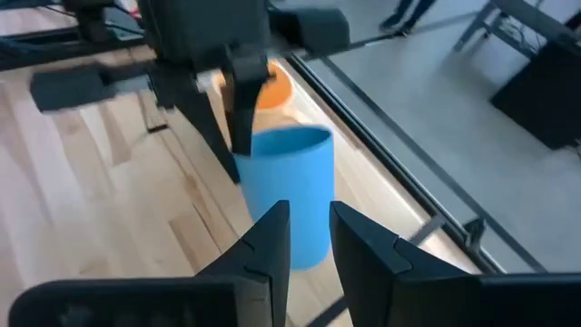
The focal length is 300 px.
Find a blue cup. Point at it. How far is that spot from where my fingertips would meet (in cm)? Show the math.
Where the fingertips would meet: pixel (318, 213), depth ~ 10.9 cm
Blue cup: pixel (287, 172), depth ~ 19.3 cm
Forward = object depth - fingertip depth = 19.3 - 10.9 = 8.4 cm
Right of the fingertips ~ -1.2 cm
Down from the fingertips ~ -1.2 cm
Total distance = sqrt(forward**2 + right**2 + down**2) = sqrt(8.4**2 + (-1.2)**2 + (-1.2)**2) = 8.6 cm
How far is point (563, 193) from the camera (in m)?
1.890
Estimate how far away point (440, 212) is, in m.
0.543
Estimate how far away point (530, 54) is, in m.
2.282
